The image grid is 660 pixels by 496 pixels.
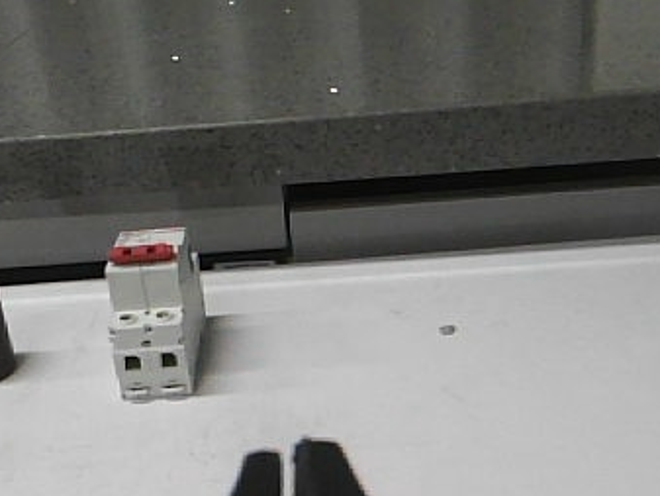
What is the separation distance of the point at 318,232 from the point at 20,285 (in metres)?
0.19

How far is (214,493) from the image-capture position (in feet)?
1.32

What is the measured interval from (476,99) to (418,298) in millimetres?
118

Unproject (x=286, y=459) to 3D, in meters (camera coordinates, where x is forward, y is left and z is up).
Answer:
(0.418, 0.019, -0.092)

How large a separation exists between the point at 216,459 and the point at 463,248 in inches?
9.32

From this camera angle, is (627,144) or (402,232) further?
(402,232)

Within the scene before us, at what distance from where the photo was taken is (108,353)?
51.0 cm

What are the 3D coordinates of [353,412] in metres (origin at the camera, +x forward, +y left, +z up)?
(0.447, -0.011, -0.076)

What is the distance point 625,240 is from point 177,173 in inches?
10.64

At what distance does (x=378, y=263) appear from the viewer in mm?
584

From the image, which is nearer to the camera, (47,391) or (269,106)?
(47,391)

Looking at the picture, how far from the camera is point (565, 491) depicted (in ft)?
1.28

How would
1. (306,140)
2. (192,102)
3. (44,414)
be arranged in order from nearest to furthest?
(44,414)
(306,140)
(192,102)

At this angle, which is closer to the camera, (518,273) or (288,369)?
(288,369)

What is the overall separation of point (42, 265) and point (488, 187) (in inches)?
10.99

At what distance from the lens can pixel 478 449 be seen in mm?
417

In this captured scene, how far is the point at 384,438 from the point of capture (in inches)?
16.87

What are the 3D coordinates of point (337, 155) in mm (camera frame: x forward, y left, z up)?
(551, -4, 53)

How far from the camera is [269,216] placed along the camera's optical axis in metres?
0.58

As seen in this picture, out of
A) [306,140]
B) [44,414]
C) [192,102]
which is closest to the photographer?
[44,414]

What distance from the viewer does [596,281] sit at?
0.55m

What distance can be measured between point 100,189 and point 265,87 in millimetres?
125

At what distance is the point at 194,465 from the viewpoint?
420 mm
